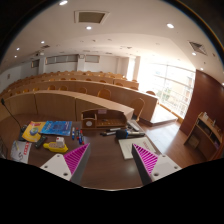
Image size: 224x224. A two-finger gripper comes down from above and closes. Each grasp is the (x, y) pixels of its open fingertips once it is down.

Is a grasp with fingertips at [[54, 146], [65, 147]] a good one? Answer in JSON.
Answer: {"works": false, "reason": "misses"}

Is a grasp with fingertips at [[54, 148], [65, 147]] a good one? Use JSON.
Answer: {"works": false, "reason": "misses"}

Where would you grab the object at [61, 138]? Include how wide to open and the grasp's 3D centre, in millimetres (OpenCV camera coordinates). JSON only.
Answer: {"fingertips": [[55, 142], [66, 142]], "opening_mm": 72, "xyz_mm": [-319, 193, 451]}

